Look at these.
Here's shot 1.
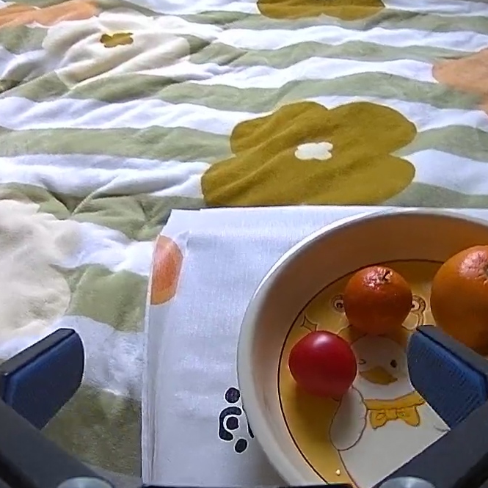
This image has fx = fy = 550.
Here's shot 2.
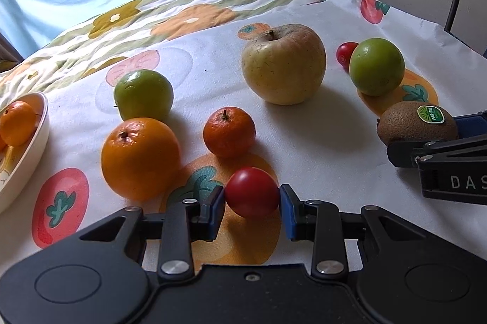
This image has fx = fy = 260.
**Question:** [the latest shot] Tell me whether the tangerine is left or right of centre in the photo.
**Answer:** Left.

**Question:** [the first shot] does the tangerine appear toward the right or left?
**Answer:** Right.

